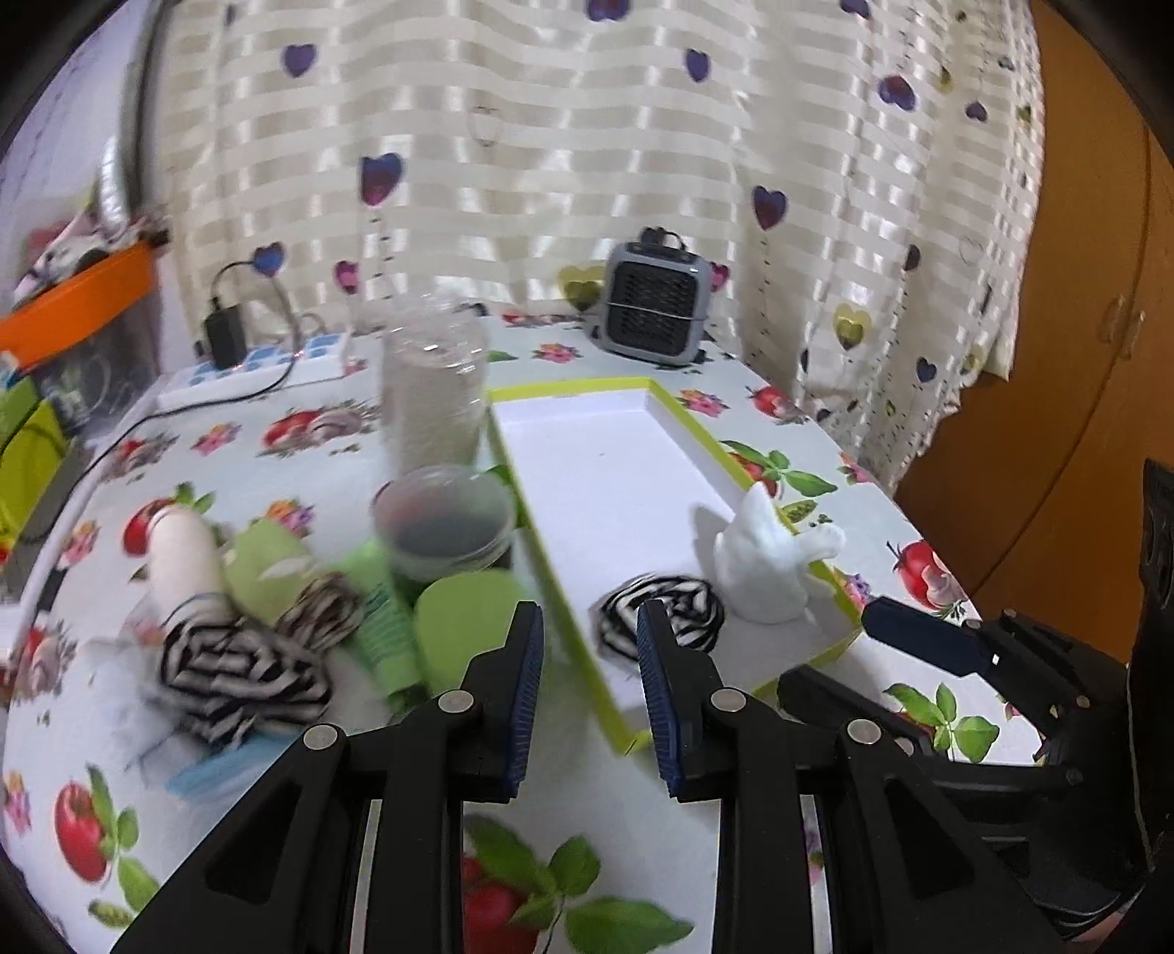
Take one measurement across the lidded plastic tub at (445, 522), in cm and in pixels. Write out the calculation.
True span ~ 6.7 cm
Edge pixels: (379, 540), (512, 500)
Span in pixels = sqrt((512 - 379)**2 + (540 - 500)**2) = 139 px
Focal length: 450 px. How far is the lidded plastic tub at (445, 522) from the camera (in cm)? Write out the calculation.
Depth = focal length * true span / span in pixels = 450 * 6.7 / 139 = 21.7 cm
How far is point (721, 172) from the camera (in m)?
0.488
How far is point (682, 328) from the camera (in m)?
0.464
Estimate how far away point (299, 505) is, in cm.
27.8
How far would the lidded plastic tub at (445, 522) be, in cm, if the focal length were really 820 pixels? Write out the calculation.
Depth = focal length * true span / span in pixels = 820 * 6.7 / 139 = 39.5 cm
